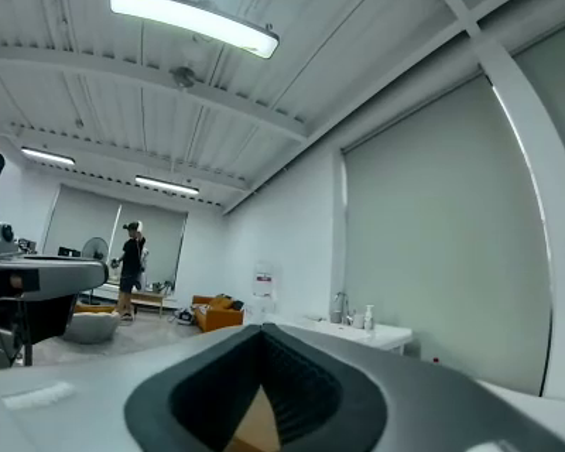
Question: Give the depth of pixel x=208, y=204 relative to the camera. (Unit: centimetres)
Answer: The camera is 560.6 centimetres from pixel x=208, y=204.

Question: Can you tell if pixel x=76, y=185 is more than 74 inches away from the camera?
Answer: Yes

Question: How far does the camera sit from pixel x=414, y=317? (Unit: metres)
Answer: Pixel x=414, y=317 sits about 1.398 metres away.

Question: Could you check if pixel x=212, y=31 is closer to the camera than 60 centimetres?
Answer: No

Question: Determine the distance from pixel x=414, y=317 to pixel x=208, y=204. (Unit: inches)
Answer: Roughly 209.7 inches.

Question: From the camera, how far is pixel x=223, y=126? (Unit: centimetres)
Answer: Pixel x=223, y=126 sits about 262.0 centimetres away.

